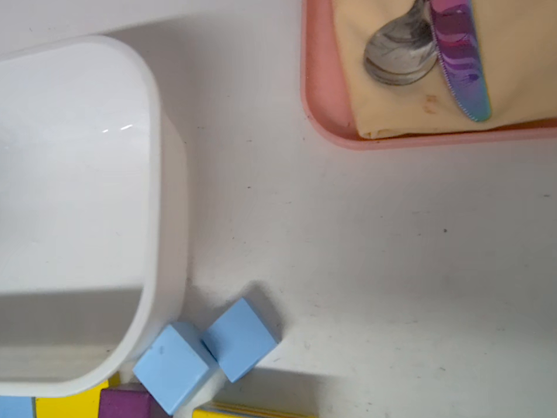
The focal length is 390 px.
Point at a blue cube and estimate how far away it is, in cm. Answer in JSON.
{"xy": [240, 341], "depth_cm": 20.1}
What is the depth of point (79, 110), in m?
0.26
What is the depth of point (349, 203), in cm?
21.3
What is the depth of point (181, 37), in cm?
26.3
